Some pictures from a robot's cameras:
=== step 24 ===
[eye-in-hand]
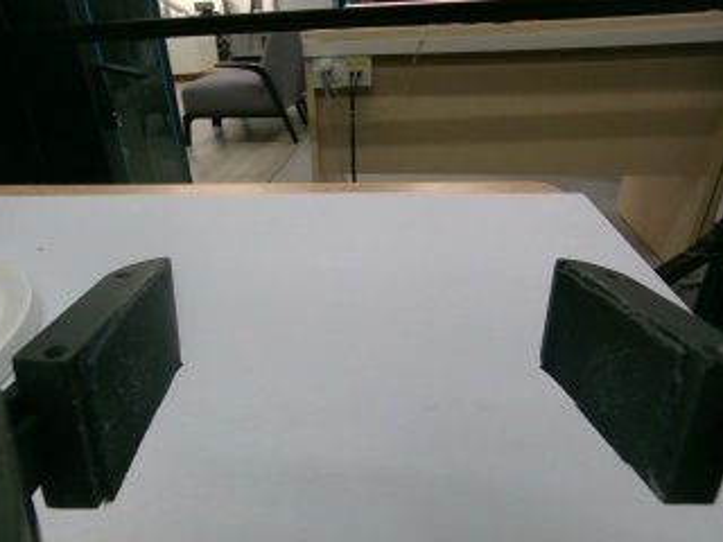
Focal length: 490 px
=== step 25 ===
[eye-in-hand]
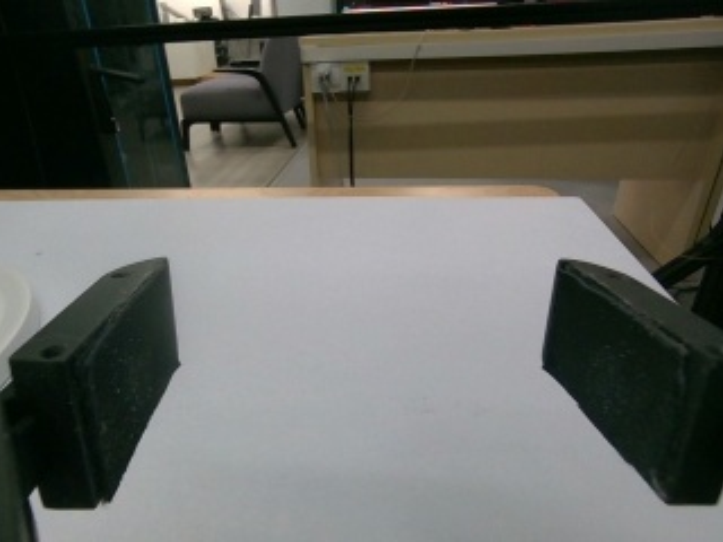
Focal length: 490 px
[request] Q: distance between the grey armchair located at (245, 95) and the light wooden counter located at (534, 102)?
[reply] 2153 mm.
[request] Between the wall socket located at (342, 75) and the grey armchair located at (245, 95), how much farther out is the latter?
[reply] 1668 mm.
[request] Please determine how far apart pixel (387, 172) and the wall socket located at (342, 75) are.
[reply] 319 mm.
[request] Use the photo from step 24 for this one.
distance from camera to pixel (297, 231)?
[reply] 330 mm.
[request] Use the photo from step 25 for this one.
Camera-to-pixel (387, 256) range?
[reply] 300 mm.
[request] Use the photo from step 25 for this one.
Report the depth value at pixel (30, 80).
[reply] 1196 mm.
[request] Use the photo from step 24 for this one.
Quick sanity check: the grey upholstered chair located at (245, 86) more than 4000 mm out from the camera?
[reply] No.
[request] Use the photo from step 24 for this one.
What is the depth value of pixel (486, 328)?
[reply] 228 mm.
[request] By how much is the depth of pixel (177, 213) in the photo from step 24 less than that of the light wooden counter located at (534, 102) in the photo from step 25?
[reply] 1044 mm.
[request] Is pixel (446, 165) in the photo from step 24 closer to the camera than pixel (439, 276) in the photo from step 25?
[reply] No.
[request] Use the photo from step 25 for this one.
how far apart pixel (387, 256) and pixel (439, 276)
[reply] 39 mm.
